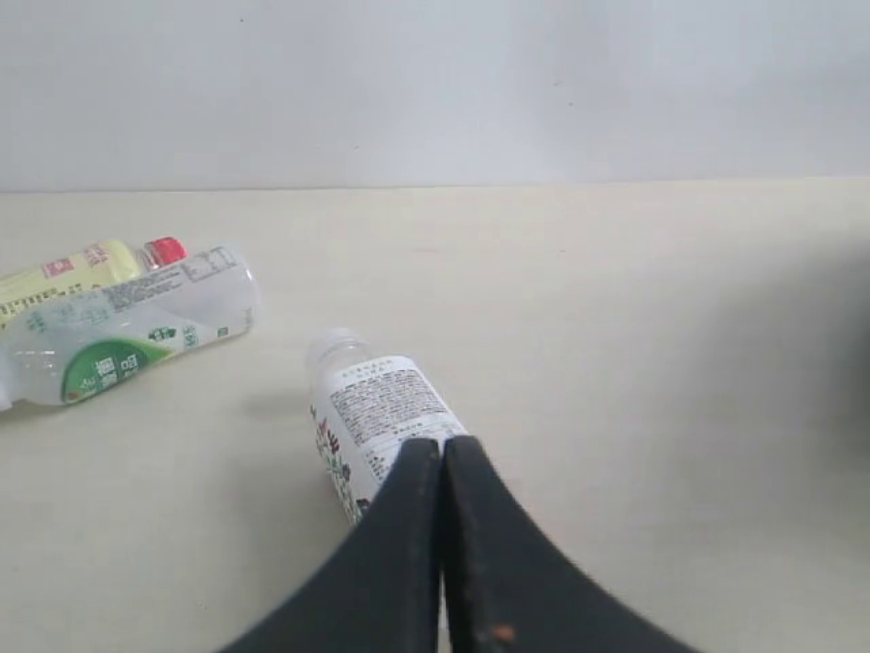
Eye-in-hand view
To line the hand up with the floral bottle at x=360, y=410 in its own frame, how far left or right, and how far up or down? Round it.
3 cm to the left / 8 cm down
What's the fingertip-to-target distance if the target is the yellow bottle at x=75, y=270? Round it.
42 cm
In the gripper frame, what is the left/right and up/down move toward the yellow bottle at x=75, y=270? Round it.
24 cm to the left / 7 cm down
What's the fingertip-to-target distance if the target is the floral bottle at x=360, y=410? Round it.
20 cm
